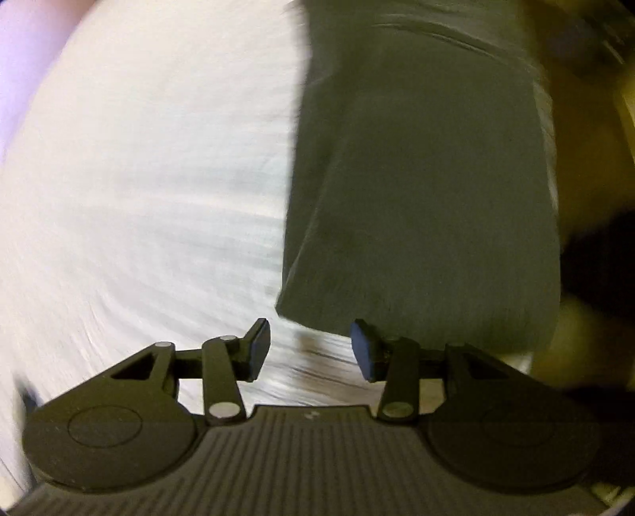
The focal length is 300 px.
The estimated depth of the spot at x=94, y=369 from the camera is 12.6 in.
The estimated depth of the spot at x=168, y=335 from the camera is 11.2 in.
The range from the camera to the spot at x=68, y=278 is 14.6 in.
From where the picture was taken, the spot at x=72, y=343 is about 13.6 in away.
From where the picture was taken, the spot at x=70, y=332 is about 13.8 in away.
